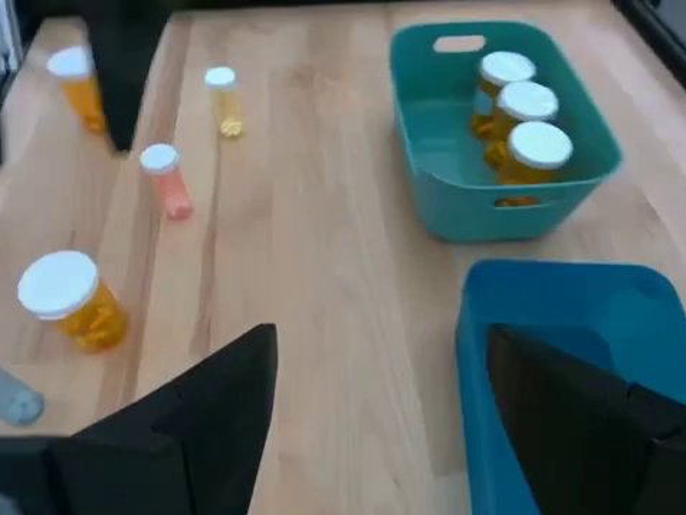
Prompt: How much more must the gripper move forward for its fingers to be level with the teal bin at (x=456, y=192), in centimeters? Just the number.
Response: 21.6

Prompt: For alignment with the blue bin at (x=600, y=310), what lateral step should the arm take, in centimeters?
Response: 16.9 to the right

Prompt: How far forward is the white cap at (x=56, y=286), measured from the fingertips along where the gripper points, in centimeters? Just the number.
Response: 15.6

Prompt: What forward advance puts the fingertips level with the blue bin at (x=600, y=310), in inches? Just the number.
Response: 7.4

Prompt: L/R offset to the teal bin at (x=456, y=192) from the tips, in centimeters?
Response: 7.1 to the right

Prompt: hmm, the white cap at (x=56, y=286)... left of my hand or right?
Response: left

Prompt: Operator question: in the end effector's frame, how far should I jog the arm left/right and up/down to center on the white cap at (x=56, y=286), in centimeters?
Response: 17.7 to the left and 5.6 down

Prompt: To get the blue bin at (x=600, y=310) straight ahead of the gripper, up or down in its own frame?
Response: down

